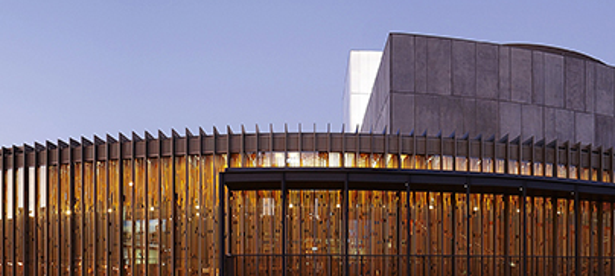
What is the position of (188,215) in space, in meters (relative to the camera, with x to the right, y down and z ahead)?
(-4.87, 3.21, 27.91)

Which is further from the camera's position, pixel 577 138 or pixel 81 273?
pixel 577 138

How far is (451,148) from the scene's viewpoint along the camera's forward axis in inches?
1151

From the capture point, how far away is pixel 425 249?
1068 inches

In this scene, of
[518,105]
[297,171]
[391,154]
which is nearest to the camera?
[297,171]

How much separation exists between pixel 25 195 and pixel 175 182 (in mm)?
8117

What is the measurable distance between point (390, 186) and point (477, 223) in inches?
187

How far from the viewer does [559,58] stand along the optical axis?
39884 millimetres

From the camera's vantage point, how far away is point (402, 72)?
37853 millimetres

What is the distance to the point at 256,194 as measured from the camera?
2733cm

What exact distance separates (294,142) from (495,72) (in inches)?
629

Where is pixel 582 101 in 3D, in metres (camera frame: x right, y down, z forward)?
(16.83, -2.24, 40.24)

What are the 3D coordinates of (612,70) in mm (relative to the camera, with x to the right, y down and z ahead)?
(19320, -4245, 41545)

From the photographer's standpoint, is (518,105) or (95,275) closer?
(95,275)

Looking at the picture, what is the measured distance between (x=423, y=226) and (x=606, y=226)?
10.1m

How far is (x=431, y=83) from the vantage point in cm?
3783

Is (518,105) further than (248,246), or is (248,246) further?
(518,105)

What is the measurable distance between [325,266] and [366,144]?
18.3 ft

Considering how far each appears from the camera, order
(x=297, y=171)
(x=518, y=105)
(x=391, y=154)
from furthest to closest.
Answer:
(x=518, y=105) > (x=391, y=154) > (x=297, y=171)

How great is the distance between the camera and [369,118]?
49.3m

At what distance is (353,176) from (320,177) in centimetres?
124

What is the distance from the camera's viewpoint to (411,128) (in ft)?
121

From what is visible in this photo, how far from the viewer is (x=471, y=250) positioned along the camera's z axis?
27679 millimetres
